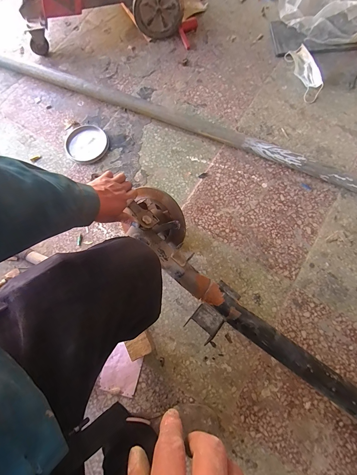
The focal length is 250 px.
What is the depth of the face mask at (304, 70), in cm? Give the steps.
Endpoints: (289, 50), (314, 102)
Actual size ≈ 21.0 cm
Size in pixels = sqrt((314 - 289)^2 + (102 - 50)^2) = 58 px
Distance from the camera = focal length * actual size / size in pixels = 250 * 21.0 / 58 = 90.5 cm
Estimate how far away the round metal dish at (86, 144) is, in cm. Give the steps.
Endpoints: (64, 144), (109, 144)
Actual size ≈ 15.6 cm
Size in pixels = 109 - 64 = 45 px
Distance from the camera = focal length * actual size / size in pixels = 250 * 15.6 / 45 = 86.7 cm
